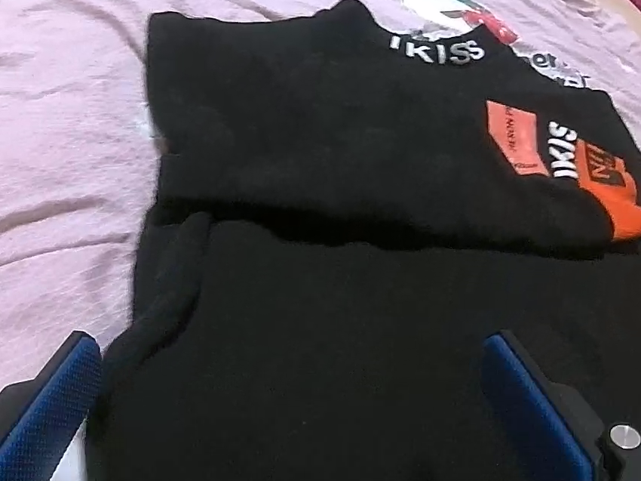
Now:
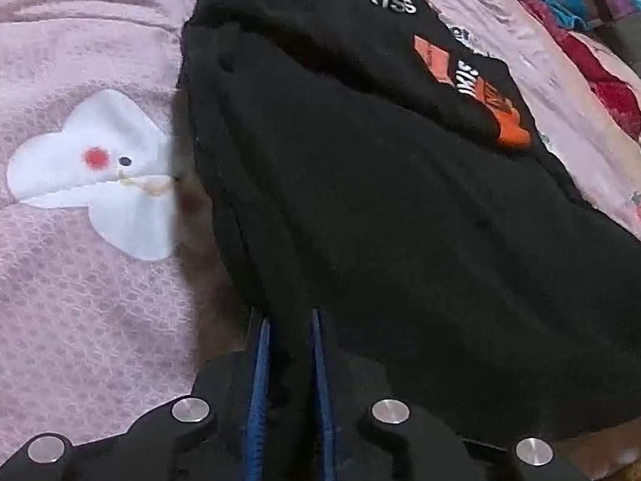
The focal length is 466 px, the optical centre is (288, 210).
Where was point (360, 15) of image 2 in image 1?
[401, 106]
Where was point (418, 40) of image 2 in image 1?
[492, 109]
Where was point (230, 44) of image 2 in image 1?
[190, 267]
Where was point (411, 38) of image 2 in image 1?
[481, 113]
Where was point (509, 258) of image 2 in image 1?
hidden
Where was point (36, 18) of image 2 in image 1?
out of view
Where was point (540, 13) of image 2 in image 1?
out of view
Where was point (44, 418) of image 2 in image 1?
out of view
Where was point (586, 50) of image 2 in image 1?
out of view
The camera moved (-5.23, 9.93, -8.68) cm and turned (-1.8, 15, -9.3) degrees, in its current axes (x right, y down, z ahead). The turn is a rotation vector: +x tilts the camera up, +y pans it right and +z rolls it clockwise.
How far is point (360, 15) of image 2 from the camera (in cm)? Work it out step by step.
Same point in image 1: (401, 106)
Lens distortion: too large to triangulate
Depth ~ 38.0 cm
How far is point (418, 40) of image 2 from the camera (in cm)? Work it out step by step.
Same point in image 1: (492, 109)
Lens distortion: too large to triangulate
Depth ~ 41.7 cm
